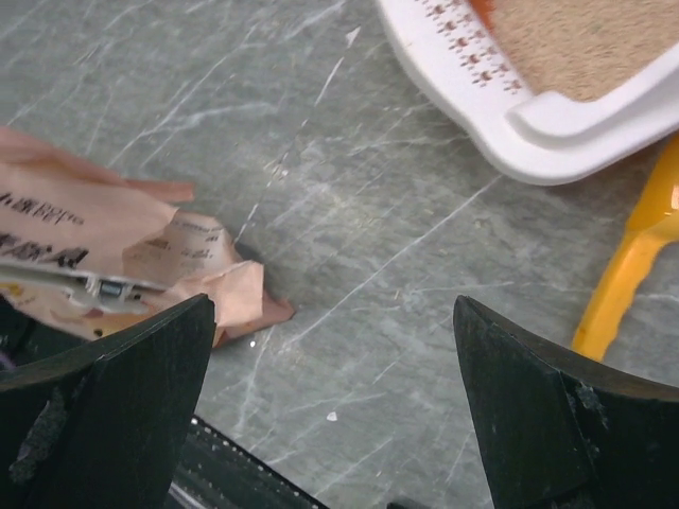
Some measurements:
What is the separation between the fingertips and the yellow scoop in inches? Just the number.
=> 12.2
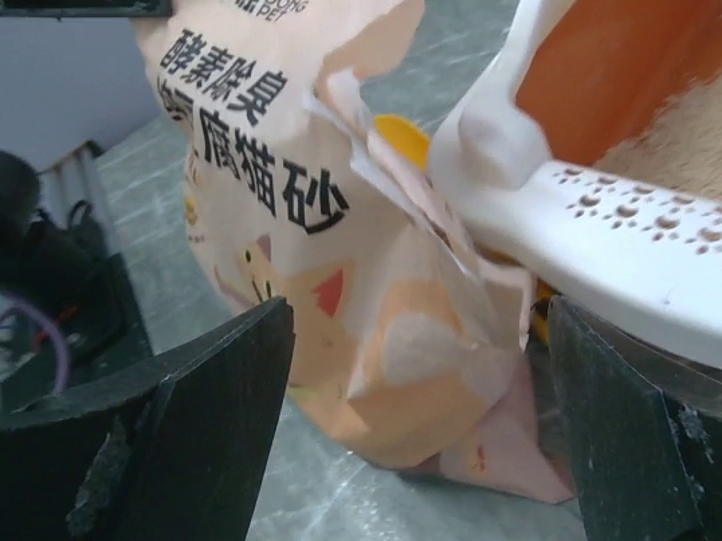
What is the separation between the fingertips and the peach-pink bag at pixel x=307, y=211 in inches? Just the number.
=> 2.7
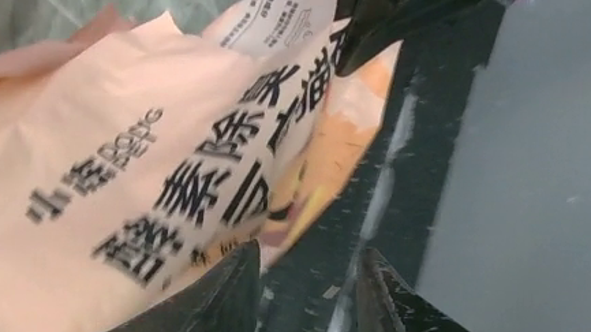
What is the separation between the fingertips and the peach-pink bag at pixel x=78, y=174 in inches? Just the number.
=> 4.0
